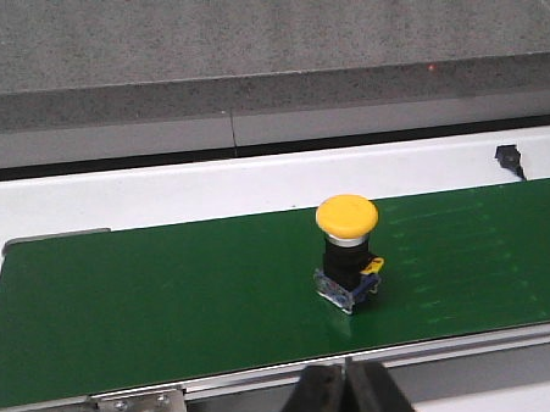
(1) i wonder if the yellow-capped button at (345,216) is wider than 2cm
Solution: yes
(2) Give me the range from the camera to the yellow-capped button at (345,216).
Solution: 35.0cm
